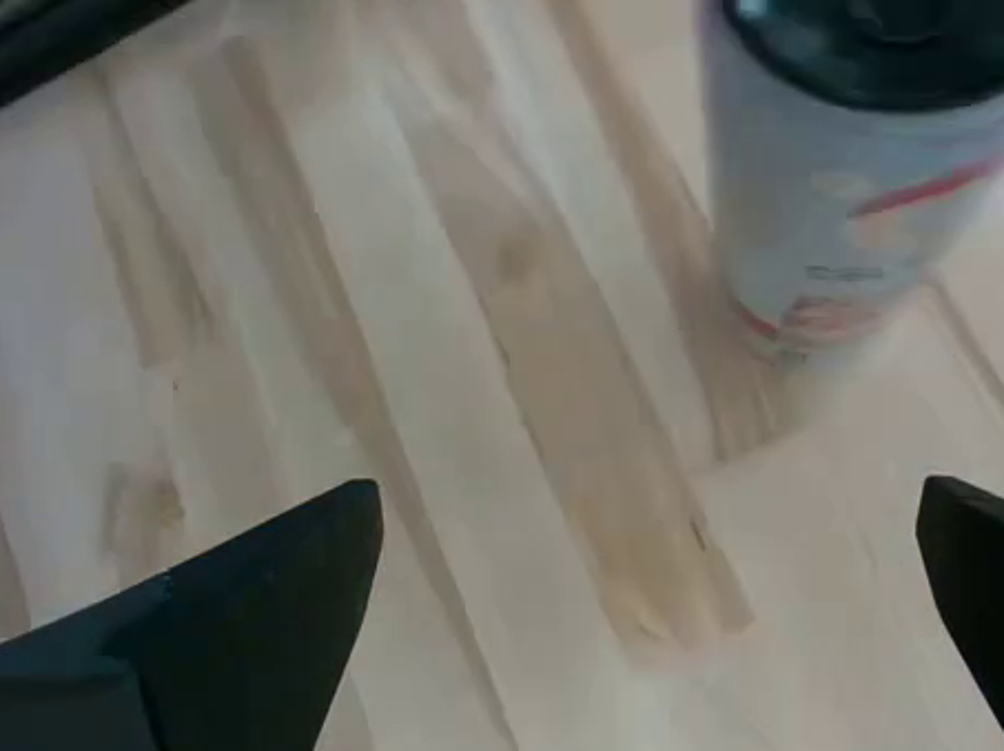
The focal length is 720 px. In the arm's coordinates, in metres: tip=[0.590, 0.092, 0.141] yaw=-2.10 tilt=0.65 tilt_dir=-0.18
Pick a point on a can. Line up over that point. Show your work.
Can: pixel (880, 98)
Where the gripper would land: (728, 544)
Offset right in the picture ≈ 0.033 m
Offset up in the picture ≈ 0.054 m
Picture right, in the arm's axes = (cos(yaw), sin(yaw)) = (cos(-2.10), sin(-2.10)) = (-0.505, -0.863)
Picture up, in the arm's axes = (-sin(yaw), cos(yaw)) = (0.863, -0.505)
Move = offset right × picture right + offset up × picture up = 0.033 × (-0.505, -0.863) + 0.054 × (0.863, -0.505) = (0.030, -0.056) m
Goal = tip + move = (0.590, 0.092) + (0.030, -0.056) = (0.620, 0.036) m
Distance to move = √(0.030² + (-0.056)²) = 0.064 m
Lined up already (within 0.02 m)? 0.064 ≥ 0.02, so no
